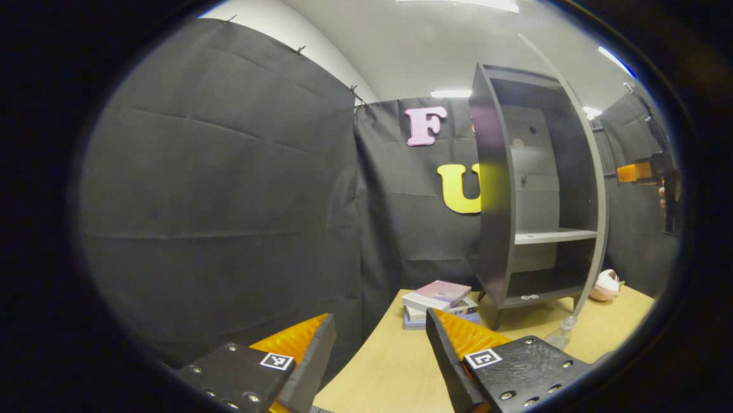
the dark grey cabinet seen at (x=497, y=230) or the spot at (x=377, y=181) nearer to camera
the dark grey cabinet seen at (x=497, y=230)

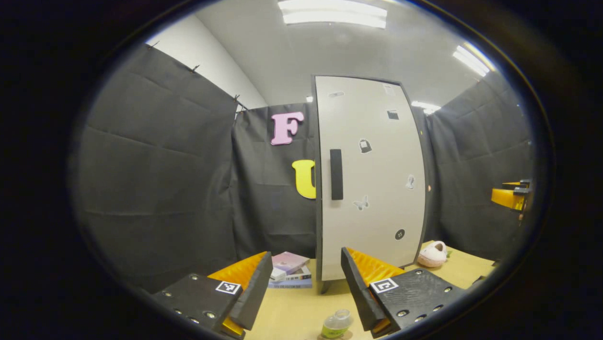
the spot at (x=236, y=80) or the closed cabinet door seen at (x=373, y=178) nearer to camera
the closed cabinet door seen at (x=373, y=178)

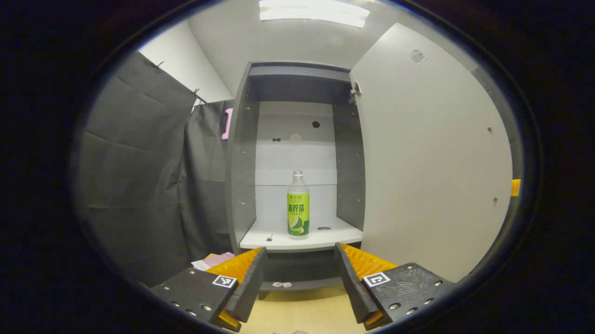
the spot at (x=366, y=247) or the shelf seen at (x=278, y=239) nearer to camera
the spot at (x=366, y=247)

